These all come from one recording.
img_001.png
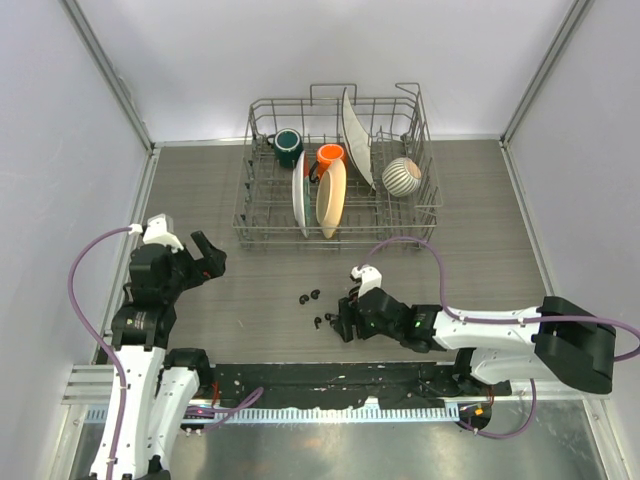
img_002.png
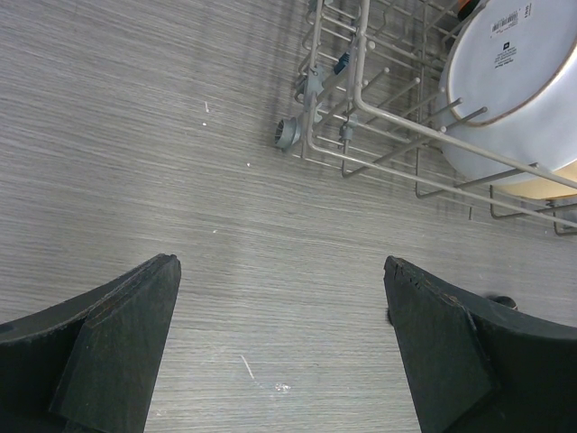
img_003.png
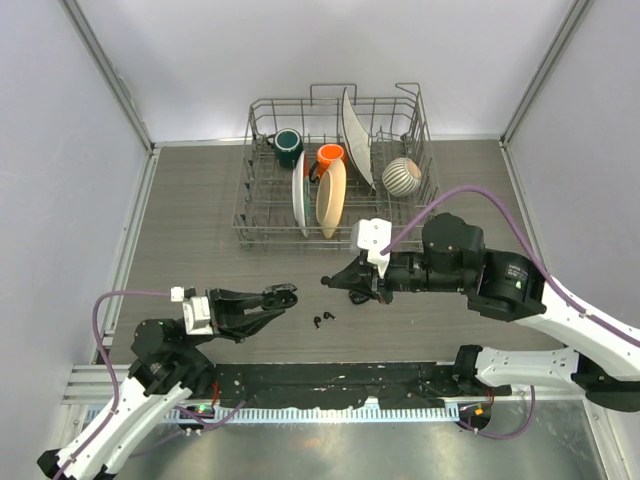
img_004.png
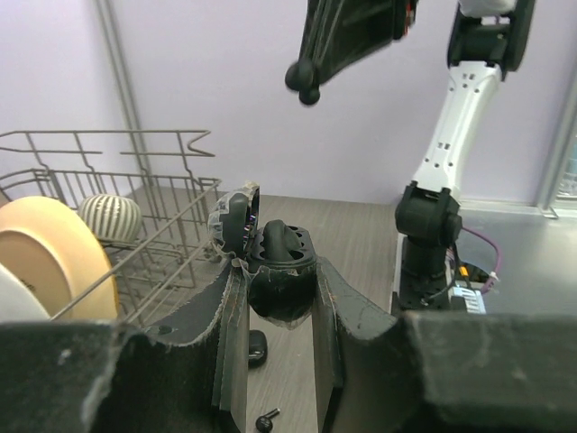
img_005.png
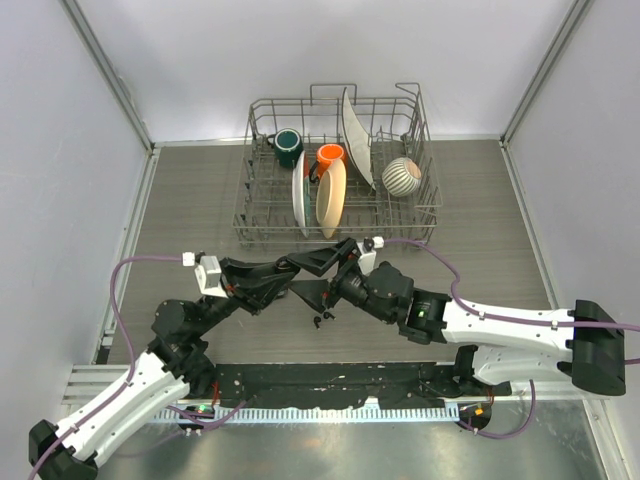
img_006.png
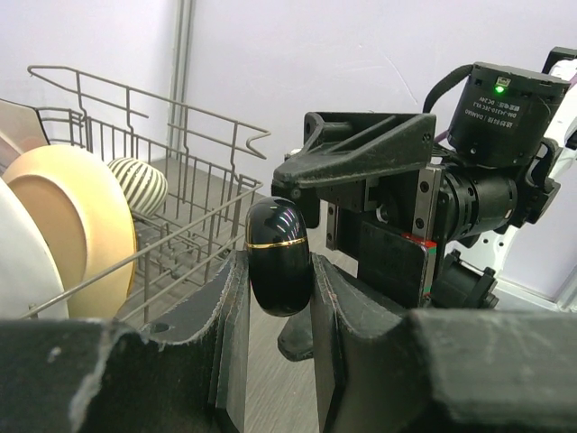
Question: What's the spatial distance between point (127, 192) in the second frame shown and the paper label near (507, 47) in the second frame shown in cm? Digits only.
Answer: 34.0

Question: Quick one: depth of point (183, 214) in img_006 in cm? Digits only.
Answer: 72.0

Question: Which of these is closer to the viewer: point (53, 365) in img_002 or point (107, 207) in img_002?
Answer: point (53, 365) in img_002

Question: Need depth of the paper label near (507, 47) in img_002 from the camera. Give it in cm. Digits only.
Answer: 29.0

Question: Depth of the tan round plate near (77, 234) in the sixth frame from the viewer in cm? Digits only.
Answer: 32.1

